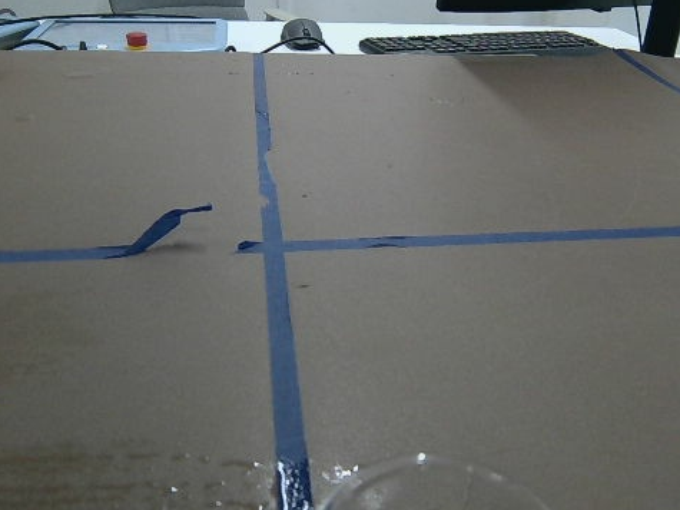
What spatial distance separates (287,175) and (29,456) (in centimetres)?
23.8

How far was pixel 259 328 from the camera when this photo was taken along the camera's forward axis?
11.02 inches

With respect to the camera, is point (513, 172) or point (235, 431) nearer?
point (235, 431)

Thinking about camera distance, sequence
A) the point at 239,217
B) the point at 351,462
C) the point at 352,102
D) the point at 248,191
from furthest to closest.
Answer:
the point at 352,102, the point at 248,191, the point at 239,217, the point at 351,462

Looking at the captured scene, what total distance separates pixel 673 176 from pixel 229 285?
31.4cm

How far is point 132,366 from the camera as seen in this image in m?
0.258

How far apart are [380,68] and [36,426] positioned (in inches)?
20.02

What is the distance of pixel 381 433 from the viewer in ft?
0.762

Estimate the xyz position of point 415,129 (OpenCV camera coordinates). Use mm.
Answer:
(58, -96, 501)

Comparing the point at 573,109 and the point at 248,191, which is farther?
the point at 573,109

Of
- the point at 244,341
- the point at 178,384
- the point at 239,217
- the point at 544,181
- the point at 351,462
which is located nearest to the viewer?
the point at 351,462

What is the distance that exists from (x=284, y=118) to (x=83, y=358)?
295 millimetres

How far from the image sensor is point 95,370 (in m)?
0.255

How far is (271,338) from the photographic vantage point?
275 mm

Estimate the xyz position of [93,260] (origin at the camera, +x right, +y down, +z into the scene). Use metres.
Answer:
(-0.118, 0.002, 0.322)

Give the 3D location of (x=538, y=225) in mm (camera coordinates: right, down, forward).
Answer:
(113, -17, 372)

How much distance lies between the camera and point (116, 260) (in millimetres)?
323

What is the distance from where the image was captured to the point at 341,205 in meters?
0.383

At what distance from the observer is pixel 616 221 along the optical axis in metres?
0.379

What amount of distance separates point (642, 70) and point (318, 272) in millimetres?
544

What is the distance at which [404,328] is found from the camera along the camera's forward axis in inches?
11.17

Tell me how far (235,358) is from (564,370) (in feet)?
0.428

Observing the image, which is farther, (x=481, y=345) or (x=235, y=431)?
(x=481, y=345)
